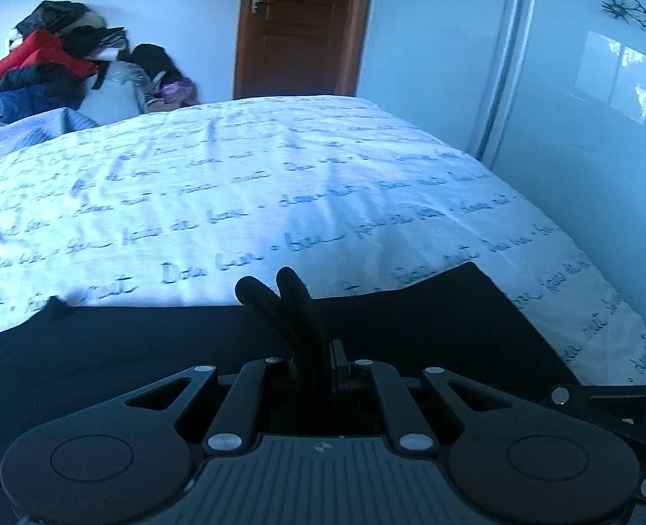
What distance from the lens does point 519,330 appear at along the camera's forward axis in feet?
0.70

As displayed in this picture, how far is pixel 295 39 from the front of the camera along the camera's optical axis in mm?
1896

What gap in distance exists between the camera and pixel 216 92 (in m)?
1.98

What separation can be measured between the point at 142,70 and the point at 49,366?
78.48 inches

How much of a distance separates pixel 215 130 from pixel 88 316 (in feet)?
1.22

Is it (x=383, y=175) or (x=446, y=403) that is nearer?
(x=446, y=403)

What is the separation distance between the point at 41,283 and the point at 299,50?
2330 mm

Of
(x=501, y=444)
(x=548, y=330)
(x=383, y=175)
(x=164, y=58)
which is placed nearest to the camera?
(x=501, y=444)

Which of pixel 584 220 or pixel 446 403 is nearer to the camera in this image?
pixel 446 403

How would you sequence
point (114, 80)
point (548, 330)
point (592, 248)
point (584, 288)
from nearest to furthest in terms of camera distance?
point (548, 330) < point (584, 288) < point (592, 248) < point (114, 80)

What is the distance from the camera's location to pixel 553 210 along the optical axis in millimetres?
665

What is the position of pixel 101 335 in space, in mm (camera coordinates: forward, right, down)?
(170, -142, 45)

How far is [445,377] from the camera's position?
8.7 cm

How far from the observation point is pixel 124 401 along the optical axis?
0.219ft

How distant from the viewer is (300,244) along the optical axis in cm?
27.1

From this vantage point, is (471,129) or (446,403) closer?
(446,403)

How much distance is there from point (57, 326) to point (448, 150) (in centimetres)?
55.0

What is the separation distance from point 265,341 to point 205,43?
2.27 metres

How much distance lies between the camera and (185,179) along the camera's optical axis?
1.116ft

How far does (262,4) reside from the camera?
1627 mm

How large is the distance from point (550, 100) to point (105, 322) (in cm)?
91.4

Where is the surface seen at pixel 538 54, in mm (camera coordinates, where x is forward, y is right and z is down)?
(554, 536, -523)

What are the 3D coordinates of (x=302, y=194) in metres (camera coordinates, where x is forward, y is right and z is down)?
(0.331, -0.021, -0.070)
